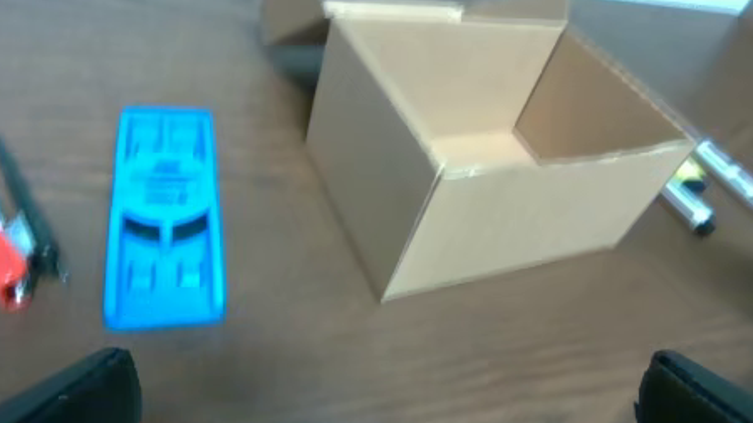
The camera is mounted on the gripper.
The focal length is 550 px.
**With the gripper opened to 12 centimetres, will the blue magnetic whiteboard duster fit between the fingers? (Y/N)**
Y

